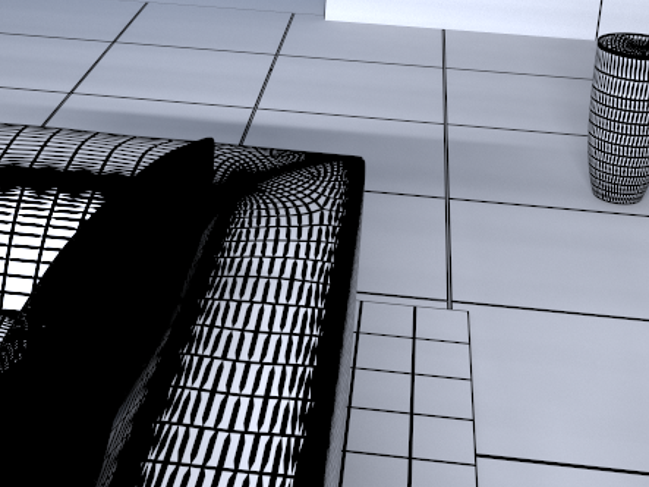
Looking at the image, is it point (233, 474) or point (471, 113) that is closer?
point (233, 474)

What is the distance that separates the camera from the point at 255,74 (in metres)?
4.41

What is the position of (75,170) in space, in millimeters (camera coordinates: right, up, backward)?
(-408, 119, -2096)

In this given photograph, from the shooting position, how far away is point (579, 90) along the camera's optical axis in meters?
4.46

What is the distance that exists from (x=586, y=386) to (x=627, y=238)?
0.78 m

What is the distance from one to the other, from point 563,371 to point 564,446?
28cm

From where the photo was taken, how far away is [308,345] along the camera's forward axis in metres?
1.63

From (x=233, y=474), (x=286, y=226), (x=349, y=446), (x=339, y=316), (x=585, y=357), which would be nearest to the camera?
(x=233, y=474)

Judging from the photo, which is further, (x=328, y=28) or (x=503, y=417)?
(x=328, y=28)

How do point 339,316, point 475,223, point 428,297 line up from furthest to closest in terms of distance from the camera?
point 475,223
point 428,297
point 339,316

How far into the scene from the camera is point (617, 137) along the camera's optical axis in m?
3.41

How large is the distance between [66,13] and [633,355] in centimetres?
296

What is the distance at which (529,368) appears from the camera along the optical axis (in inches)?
107

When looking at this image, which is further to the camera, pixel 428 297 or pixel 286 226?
pixel 428 297

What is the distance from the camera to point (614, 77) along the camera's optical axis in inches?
132

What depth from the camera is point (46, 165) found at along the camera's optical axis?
83.0 inches

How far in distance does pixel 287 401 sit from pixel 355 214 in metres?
0.57

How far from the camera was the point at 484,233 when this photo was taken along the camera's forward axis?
3317mm

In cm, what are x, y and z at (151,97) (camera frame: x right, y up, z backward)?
(-56, 47, -412)

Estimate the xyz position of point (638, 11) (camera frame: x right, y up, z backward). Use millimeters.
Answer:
(1209, 899, -4993)

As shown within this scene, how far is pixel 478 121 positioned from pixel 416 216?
2.69ft

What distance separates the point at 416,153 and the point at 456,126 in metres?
0.29

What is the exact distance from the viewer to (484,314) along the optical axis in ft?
9.58
